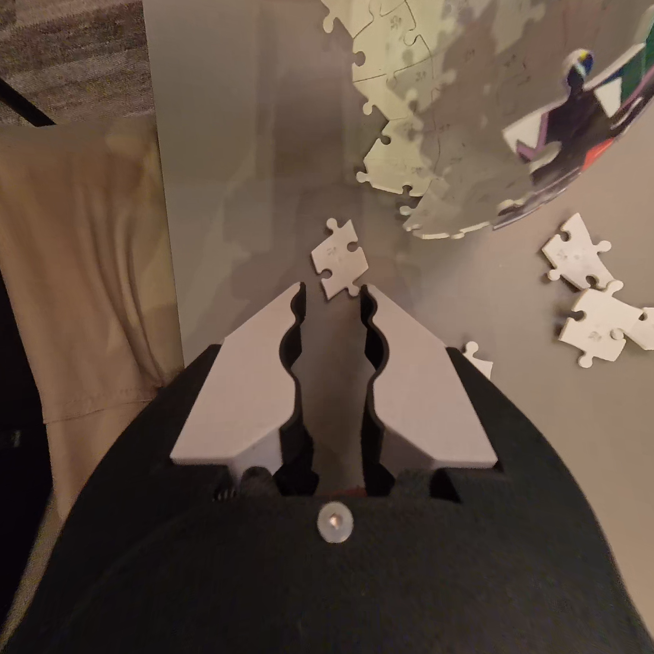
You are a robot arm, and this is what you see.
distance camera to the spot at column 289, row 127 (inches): 6.6
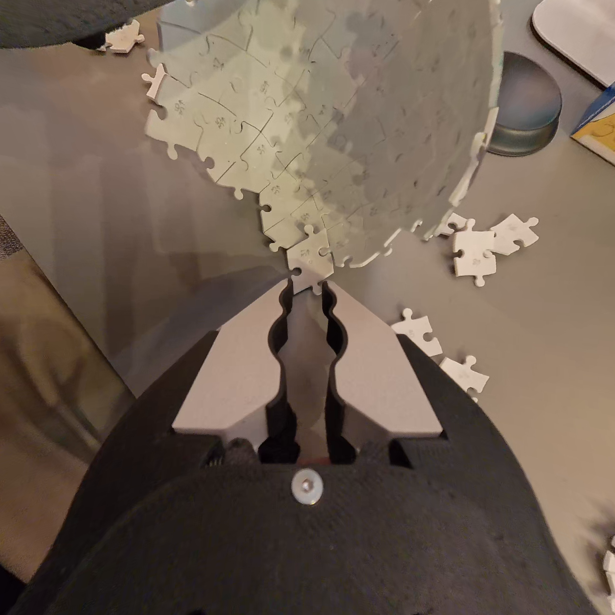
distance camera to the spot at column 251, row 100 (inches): 5.3
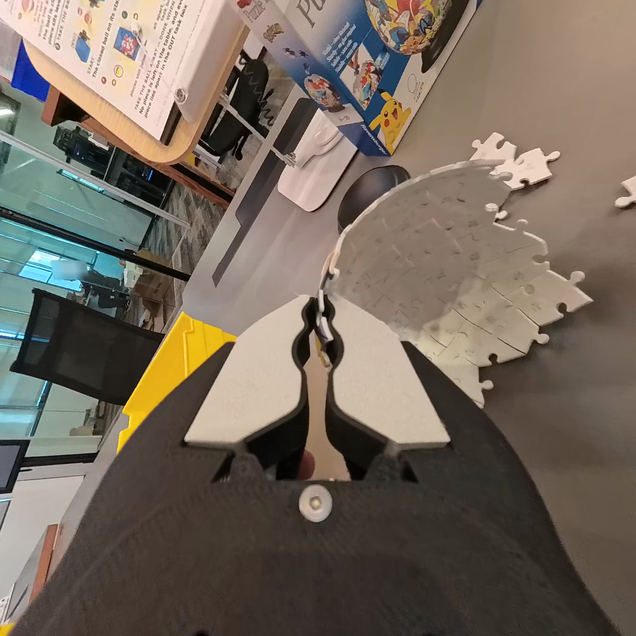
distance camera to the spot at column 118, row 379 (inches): 43.4
